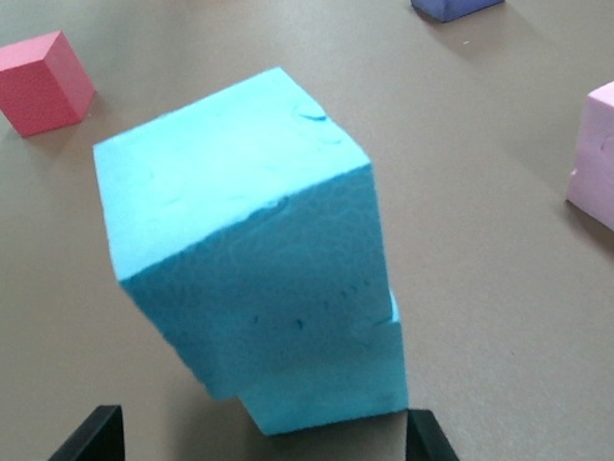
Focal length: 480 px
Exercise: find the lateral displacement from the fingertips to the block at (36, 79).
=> 8.2 in to the left.
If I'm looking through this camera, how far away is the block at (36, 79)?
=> 15.7 in.
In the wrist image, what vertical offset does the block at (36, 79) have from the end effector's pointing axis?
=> 6.6 in up.
